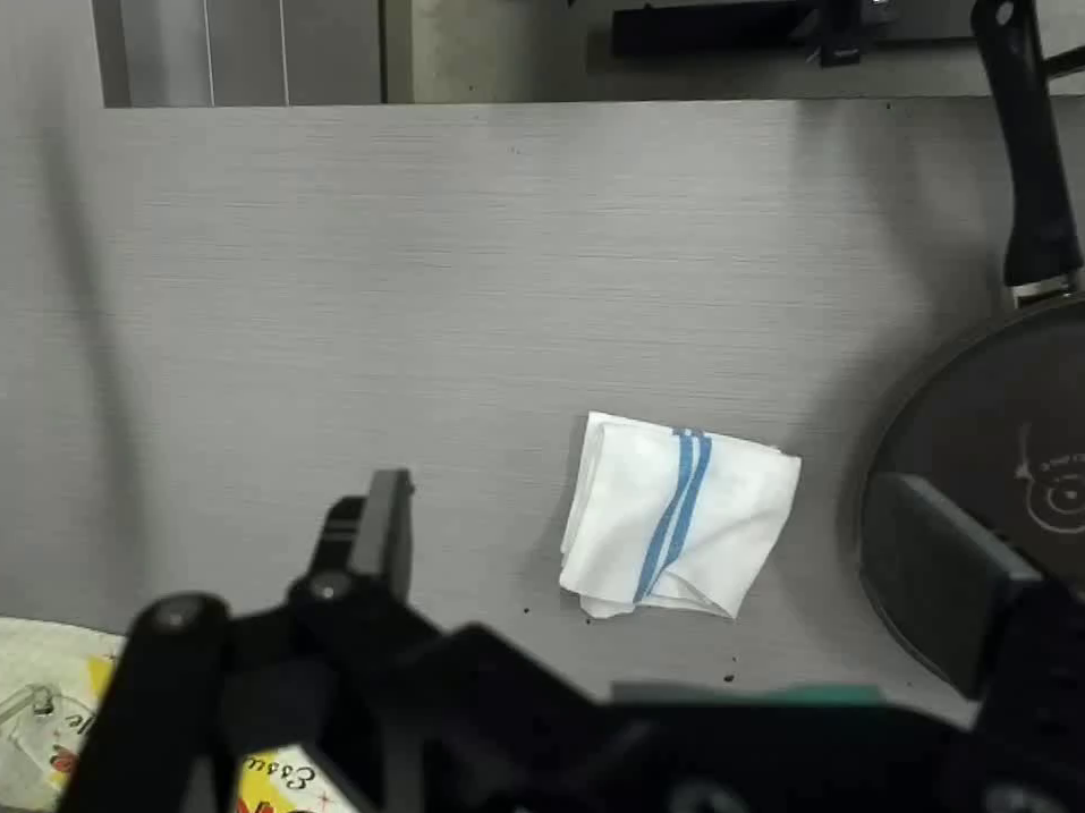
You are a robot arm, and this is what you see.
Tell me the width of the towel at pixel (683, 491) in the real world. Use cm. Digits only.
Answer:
16
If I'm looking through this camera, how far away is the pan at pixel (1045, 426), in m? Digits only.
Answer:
0.60
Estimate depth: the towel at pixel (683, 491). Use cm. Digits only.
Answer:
67
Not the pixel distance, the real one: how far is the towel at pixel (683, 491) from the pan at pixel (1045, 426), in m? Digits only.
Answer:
0.26
